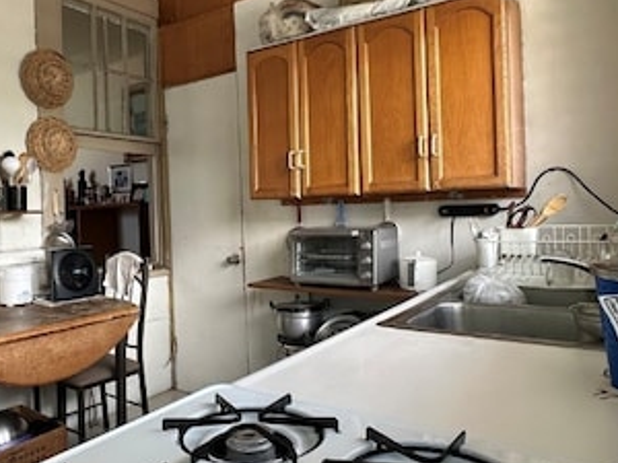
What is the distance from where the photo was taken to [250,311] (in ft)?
11.6

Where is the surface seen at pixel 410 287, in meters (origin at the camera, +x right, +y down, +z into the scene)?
(0.49, 0.27, 2.80)

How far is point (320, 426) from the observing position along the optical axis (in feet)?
2.91

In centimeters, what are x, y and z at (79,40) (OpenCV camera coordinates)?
(-156, -129, 331)

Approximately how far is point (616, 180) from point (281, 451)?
237 centimetres

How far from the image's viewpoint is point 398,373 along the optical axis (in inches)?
47.1

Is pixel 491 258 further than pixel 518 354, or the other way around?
pixel 491 258

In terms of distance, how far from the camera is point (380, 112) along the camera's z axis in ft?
8.99

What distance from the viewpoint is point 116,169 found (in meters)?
4.65

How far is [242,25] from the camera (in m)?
3.49

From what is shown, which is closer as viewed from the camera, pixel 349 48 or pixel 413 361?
pixel 413 361

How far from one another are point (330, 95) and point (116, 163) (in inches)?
106

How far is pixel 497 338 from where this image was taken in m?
1.48

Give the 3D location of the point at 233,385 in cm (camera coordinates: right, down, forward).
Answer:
(-16, 31, 109)

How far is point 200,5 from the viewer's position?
3.63 m

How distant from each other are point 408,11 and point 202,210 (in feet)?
6.24

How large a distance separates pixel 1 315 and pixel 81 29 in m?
1.99

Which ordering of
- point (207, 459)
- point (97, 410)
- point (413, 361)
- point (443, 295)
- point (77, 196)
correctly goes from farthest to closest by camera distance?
point (77, 196) → point (97, 410) → point (443, 295) → point (413, 361) → point (207, 459)

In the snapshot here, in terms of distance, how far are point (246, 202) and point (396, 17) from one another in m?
1.52

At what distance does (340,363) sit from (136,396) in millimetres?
2914

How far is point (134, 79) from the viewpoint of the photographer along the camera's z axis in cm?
366

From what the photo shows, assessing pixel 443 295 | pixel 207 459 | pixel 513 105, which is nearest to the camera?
pixel 207 459

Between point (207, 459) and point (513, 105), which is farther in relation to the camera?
point (513, 105)
